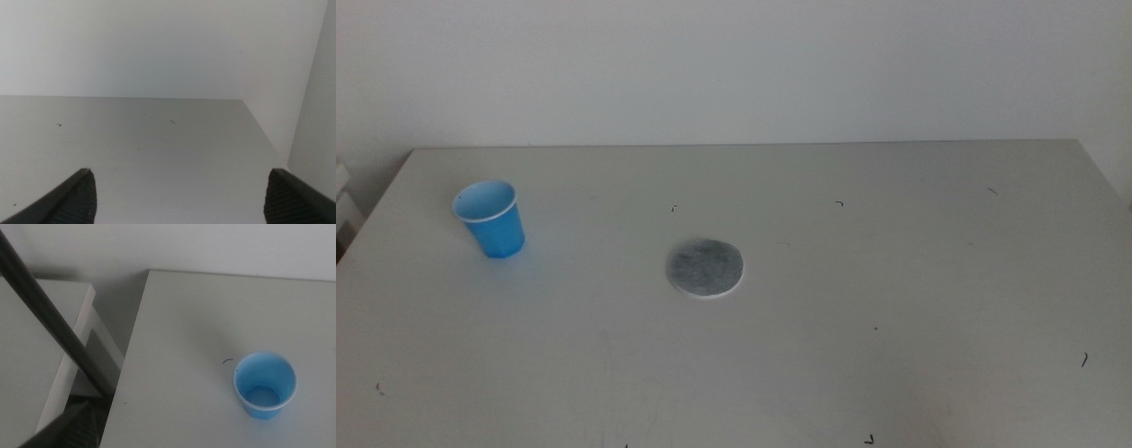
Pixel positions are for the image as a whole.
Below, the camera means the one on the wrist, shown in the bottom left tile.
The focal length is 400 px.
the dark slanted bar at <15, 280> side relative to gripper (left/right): Left
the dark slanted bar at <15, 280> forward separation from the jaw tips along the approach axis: 214 millimetres
